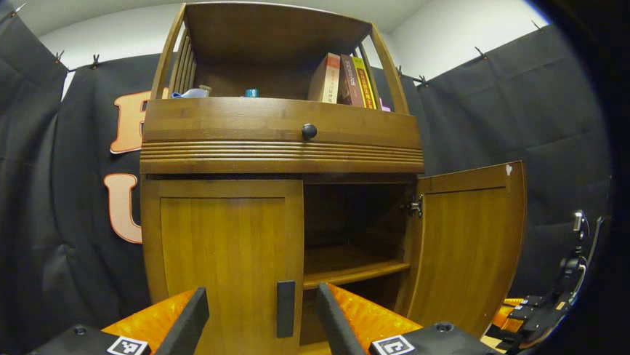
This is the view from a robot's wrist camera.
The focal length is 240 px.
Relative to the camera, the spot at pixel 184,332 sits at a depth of 3.1 in.
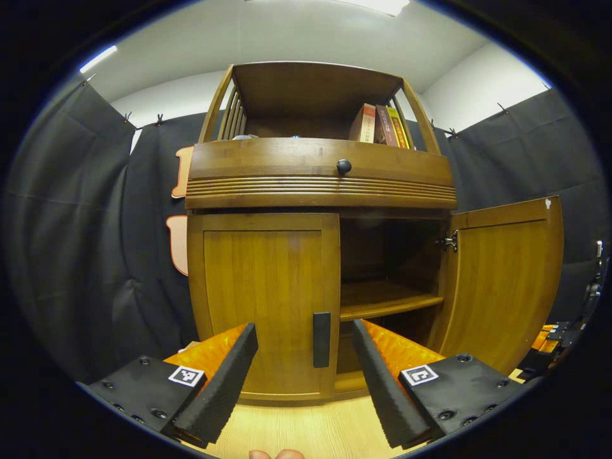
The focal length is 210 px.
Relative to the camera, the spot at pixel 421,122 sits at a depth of 17.4 in.
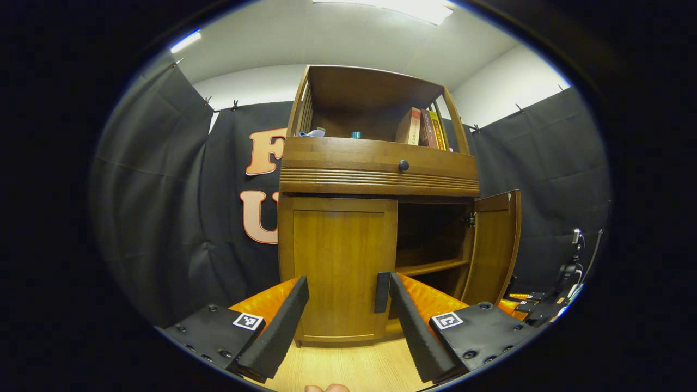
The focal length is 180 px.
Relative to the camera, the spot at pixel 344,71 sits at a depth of 20.7 in.
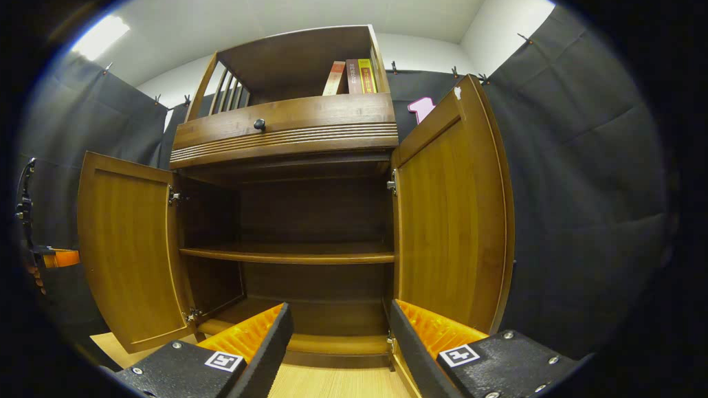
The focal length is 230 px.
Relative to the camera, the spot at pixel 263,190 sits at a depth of 31.9 in.
